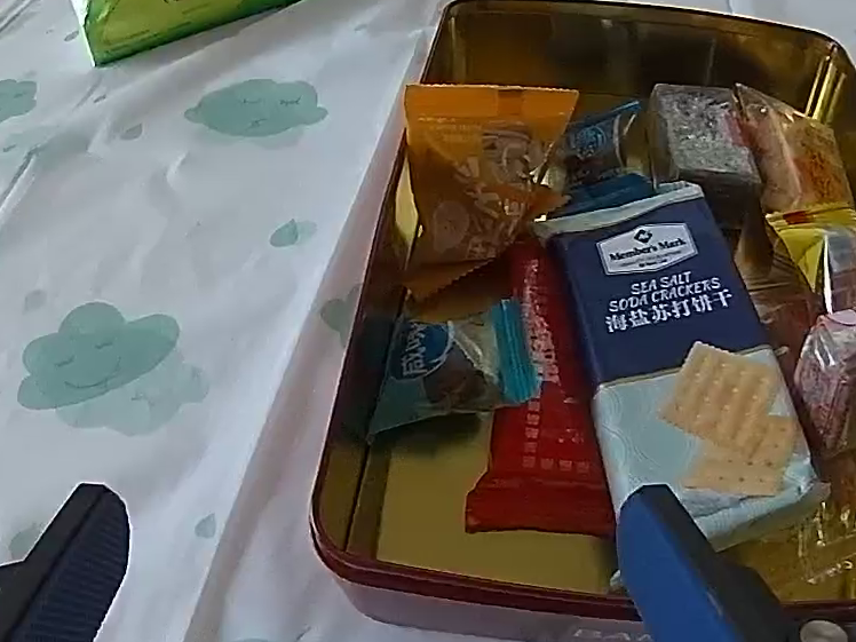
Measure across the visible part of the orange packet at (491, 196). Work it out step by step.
True span ≈ 5.9 cm
Edges: (491, 85), (491, 260)
Apparent span = 260 - 85 = 175 px
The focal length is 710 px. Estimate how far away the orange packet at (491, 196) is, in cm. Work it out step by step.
Distance from the camera = focal length * true span / apparent span = 710 * 5.9 / 175 = 23.9 cm
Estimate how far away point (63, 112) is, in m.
0.359
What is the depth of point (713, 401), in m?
0.171
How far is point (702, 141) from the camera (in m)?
0.239
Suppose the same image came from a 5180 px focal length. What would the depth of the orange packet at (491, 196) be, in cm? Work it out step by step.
Distance from the camera = focal length * true span / apparent span = 5180 * 5.9 / 175 = 174.6 cm
